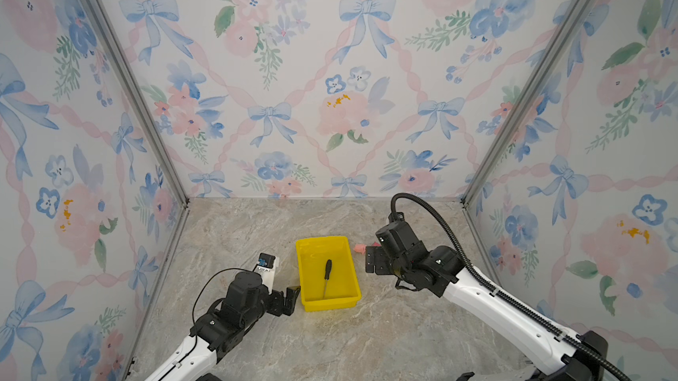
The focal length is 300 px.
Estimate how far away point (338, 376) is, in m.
0.81
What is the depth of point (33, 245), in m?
0.56
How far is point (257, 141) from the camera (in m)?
1.06
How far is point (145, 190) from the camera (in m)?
0.99
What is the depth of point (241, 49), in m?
0.83
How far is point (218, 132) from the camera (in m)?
1.03
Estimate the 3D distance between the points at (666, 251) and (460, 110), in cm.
61.7
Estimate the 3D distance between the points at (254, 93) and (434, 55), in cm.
53.5
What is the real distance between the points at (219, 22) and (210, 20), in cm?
2.3
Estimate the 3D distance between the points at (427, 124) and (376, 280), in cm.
55.5
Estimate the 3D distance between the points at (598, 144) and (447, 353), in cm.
64.1
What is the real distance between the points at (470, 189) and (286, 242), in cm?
77.3
